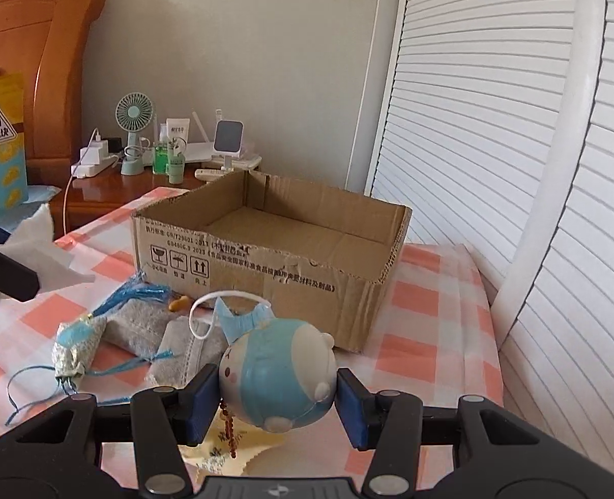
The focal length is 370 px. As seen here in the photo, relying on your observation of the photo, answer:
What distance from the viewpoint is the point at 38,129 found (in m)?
0.778

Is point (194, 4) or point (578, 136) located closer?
point (578, 136)

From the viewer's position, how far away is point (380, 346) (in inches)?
13.61

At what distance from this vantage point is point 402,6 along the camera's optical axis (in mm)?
896

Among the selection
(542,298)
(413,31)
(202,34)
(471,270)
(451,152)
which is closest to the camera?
(542,298)

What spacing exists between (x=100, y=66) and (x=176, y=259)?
3.067 ft

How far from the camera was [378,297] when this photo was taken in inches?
11.76

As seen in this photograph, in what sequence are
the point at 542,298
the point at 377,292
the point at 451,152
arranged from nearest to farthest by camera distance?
1. the point at 377,292
2. the point at 542,298
3. the point at 451,152

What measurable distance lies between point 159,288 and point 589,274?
0.439 metres

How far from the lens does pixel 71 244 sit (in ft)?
1.398

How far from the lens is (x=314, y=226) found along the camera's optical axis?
55.6 centimetres

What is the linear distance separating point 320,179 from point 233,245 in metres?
0.900

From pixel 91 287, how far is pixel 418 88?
0.812 meters

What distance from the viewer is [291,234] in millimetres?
517

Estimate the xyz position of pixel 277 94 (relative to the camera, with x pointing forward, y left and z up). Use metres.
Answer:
(1.052, 0.080, 0.458)

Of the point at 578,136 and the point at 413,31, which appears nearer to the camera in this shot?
the point at 578,136

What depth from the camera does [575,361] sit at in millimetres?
305

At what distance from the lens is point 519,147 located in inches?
18.82

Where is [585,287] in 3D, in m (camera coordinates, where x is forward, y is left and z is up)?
(0.309, -0.285, -0.030)

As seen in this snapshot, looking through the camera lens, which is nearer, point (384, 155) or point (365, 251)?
point (365, 251)

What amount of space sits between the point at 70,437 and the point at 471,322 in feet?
1.385

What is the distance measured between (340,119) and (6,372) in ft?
3.481

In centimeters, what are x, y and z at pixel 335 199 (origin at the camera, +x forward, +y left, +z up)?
(53.8, -4.1, 7.2)
